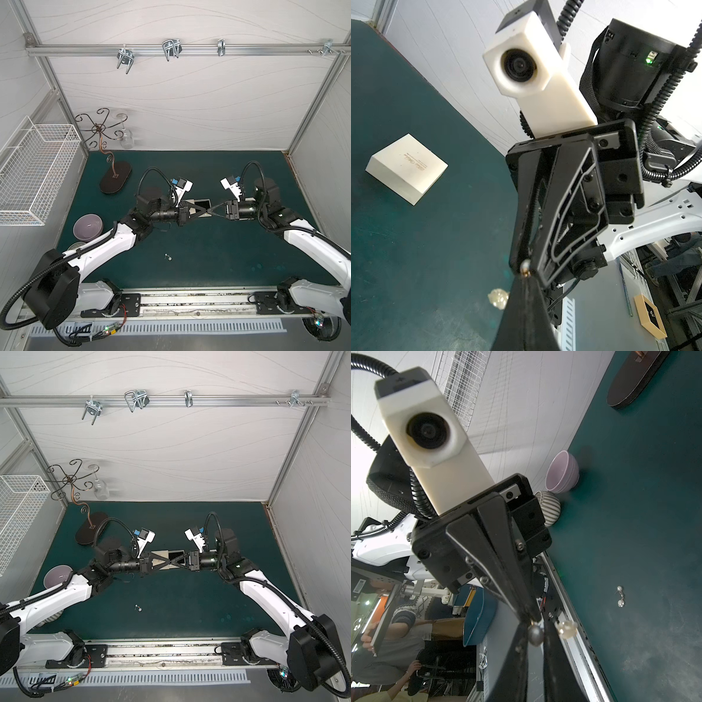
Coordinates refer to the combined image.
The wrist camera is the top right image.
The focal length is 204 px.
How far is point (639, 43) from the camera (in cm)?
15.2
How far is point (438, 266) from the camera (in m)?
0.315
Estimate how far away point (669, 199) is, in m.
0.397
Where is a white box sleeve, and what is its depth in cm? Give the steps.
Position in the image: (407, 168)
Edges: (389, 187), (423, 144)
Apparent span = √((423 − 389)² + (187 − 144)²) = 55 px
Real span ≈ 9.6 cm
Distance = focal length × real span / apparent span = 204 × 9.6 / 55 = 35.6 cm
